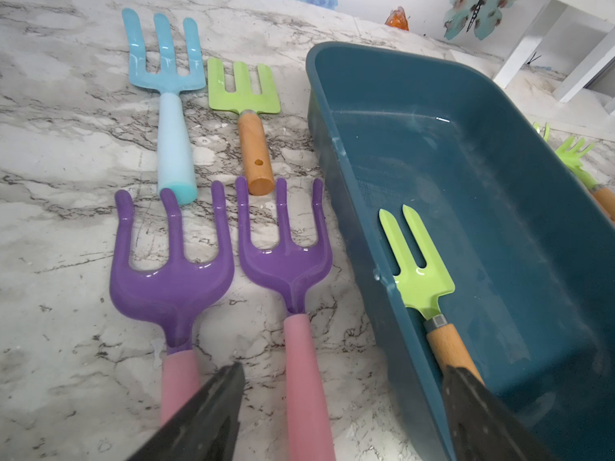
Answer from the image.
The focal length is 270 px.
If the robot moves its gripper to the right, does the gripper move toward the hand rake at (174,149)? Write 1 for yes and 0 for no.
=> 0
If the robot picked up the hand rake at (174,149), would it need to carry it left or right to reach the dark teal storage box at (585,345)?
=> Right.
In the image, is the hand rake at (174,149) up or down from the dark teal storage box at (585,345)?
=> Up.
